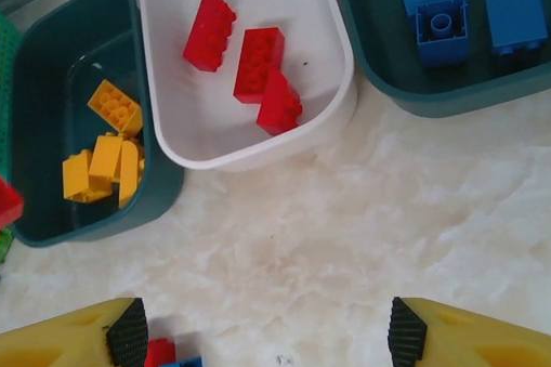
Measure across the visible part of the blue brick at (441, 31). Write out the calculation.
Actual size ≈ 4.5 cm
Endpoints: (439, 1), (444, 65)
Size in the image = √((444 − 439)² + (65 − 1)²) = 64 px
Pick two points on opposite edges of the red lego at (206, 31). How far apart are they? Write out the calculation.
Actual size ≈ 3.5 cm
Endpoints: (193, 27), (228, 39)
Size in the image = √((228 − 193)² + (39 − 27)²) = 37 px
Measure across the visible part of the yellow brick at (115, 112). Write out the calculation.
Actual size ≈ 3.3 cm
Endpoints: (107, 123), (128, 97)
Size in the image = √((128 − 107)² + (123 − 97)²) = 33 px
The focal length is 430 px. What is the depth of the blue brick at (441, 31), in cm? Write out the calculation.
Distance = focal length × actual size / size in the image = 430 × 4.5 / 64 = 30.2 cm
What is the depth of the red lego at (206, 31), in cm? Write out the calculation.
Distance = focal length × actual size / size in the image = 430 × 3.5 / 37 = 40.7 cm
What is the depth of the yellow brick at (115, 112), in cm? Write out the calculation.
Distance = focal length × actual size / size in the image = 430 × 3.3 / 33 = 43.0 cm
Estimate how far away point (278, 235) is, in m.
0.343
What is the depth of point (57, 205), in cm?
42.6
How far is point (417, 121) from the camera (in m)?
0.322
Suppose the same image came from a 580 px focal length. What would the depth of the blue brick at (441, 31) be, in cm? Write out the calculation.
Distance = focal length × actual size / size in the image = 580 × 4.5 / 64 = 40.8 cm
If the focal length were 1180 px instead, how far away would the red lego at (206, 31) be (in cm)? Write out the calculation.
Distance = focal length × actual size / size in the image = 1180 × 3.5 / 37 = 111.6 cm
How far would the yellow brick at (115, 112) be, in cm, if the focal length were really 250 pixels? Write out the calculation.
Distance = focal length × actual size / size in the image = 250 × 3.3 / 33 = 25.0 cm
